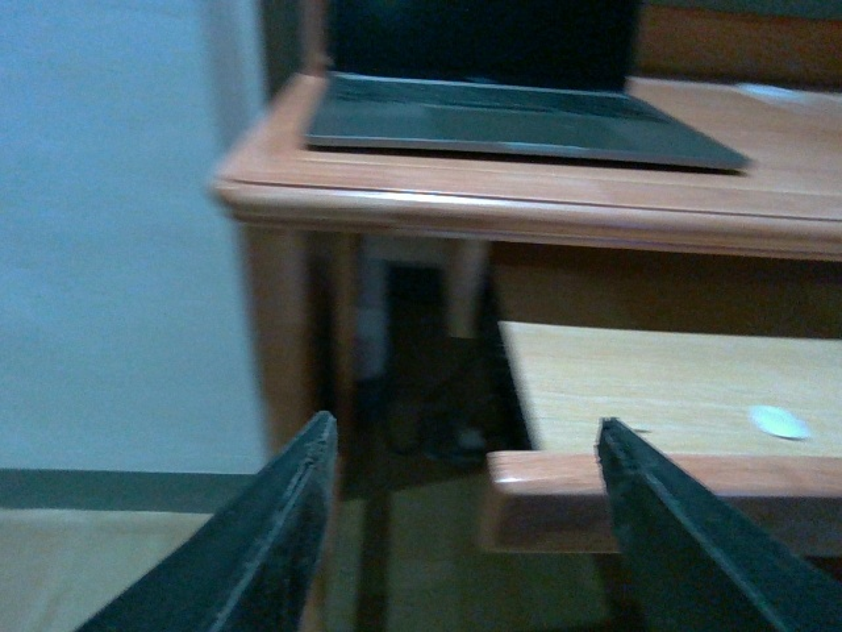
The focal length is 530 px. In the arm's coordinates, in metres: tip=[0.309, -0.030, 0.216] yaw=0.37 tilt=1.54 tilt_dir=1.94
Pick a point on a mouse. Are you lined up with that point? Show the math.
Mouse: pixel (772, 420)
Where the gripper would land, going straight down: (445, 543)
Offset right in the image: about 0.186 m
Offset up in the image: about 0.129 m
Image right, in the arm's axes = (cos(yaw), sin(yaw)) = (cos(0.37), sin(0.37)) = (0.932, 0.362)
Image up, in the arm's axes = (-sin(yaw), cos(yaw)) = (-0.362, 0.932)
Move = offset right * image right + offset up * image up = 0.186 * (0.932, 0.362) + 0.129 * (-0.362, 0.932) = (0.127, 0.188) m
Target = tip + move = (0.309, -0.030) + (0.127, 0.188) = (0.436, 0.158) m
Distance to move = sqrt(0.127^2 + 0.188^2) = 0.227 m
Lined up (within 0.02 m)? 0.227 >= 0.02, so no
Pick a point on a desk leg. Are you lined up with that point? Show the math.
Desk leg: pixel (272, 253)
Where the gripper would land, going straight down: (445, 543)
Offset right in the image: about -0.089 m
Offset up in the image: about 0.210 m
Image right, in the arm's axes = (cos(yaw), sin(yaw)) = (cos(0.37), sin(0.37)) = (0.932, 0.362)
Image up, in the arm's axes = (-sin(yaw), cos(yaw)) = (-0.362, 0.932)
Move = offset right * image right + offset up * image up = -0.089 * (0.932, 0.362) + 0.210 * (-0.362, 0.932) = (-0.159, 0.164) m
Target = tip + move = (0.309, -0.030) + (-0.159, 0.164) = (0.150, 0.134) m
Distance to move = sqrt((-0.159)^2 + 0.164^2) = 0.228 m
Lined up (within 0.02 m)? 0.228 >= 0.02, so no
